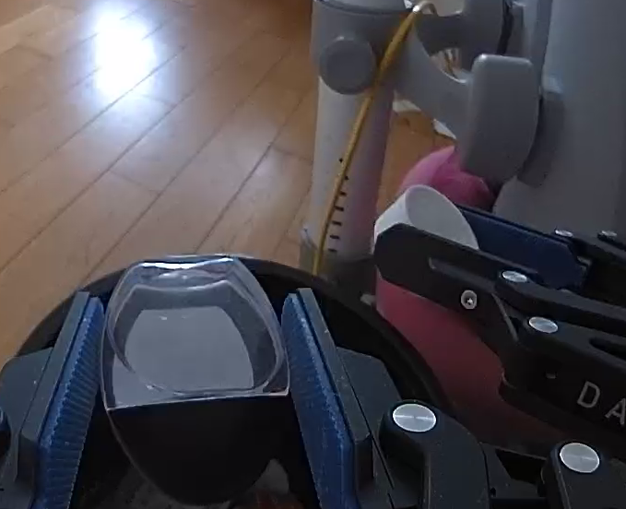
**Can you tell how far point (x=137, y=428) is from the camera? Measure in cm. Round it.**
11 centimeters

**Tell me the distance from the camera to point (x=301, y=141). Measure in cm. Round it.**
131 centimeters

**Point (x=72, y=363) to point (x=198, y=183), how far? Measure in cm. Round it.**
103 centimeters

**Distance of point (x=198, y=183) from camera < 50 centimeters?**
No

**Find the distance between point (x=72, y=363) and the camera. Measure in cm. Round it.**
10 centimeters

**Need the closer of point (x=511, y=251) and point (x=553, y=70) to the camera.**
Point (x=511, y=251)

**Say how far point (x=301, y=141) is from point (x=218, y=150). Measure in cm. Round it.**
22 centimeters

**What distance is point (x=218, y=150) from the camera at? Measure in cm. Round it.**
120 centimeters

